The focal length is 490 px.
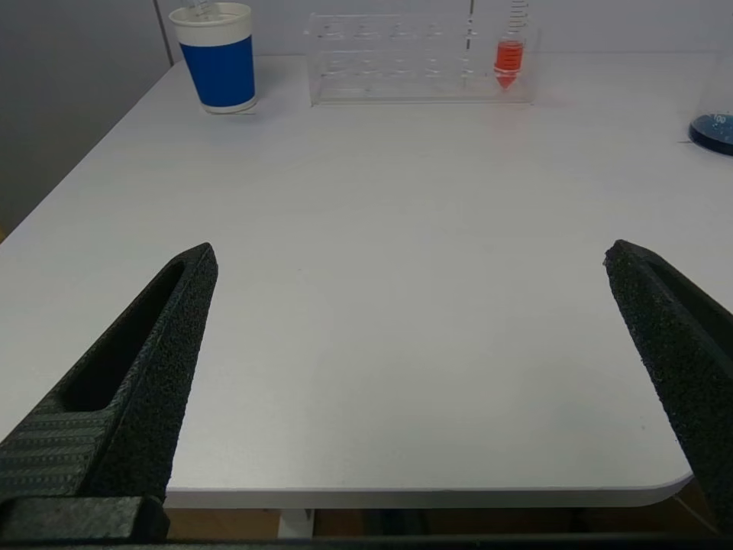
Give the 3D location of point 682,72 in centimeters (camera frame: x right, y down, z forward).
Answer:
(39.0, -25.0, 59.0)

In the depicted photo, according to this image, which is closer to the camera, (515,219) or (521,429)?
(521,429)

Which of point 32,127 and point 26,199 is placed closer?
point 32,127

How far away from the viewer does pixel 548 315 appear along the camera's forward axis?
288mm

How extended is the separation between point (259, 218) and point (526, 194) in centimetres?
20.9

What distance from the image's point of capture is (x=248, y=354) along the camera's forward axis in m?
0.277

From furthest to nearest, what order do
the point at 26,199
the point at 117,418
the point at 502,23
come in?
1. the point at 26,199
2. the point at 502,23
3. the point at 117,418

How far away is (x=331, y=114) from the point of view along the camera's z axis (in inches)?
20.41

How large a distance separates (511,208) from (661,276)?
27.8 cm

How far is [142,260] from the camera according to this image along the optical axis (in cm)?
34.3

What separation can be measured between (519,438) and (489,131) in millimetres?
331

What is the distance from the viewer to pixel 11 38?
2.330ft

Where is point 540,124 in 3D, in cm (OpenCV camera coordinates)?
(17.4, -15.1, 48.6)

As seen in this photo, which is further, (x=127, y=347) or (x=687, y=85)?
(x=687, y=85)

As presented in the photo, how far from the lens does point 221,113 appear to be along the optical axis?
1.723 ft

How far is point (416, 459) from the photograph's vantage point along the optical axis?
8.93 inches

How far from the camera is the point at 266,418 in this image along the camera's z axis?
24.6 centimetres

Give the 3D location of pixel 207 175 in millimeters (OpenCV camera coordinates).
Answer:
(-137, -86, 429)

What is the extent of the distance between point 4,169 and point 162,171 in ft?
2.162

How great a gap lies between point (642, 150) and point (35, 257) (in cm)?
50.0

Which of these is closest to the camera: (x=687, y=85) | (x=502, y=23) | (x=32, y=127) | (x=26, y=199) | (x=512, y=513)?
(x=512, y=513)

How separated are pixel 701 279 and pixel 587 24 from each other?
46.7cm

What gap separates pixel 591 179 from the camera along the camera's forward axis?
40.2 centimetres
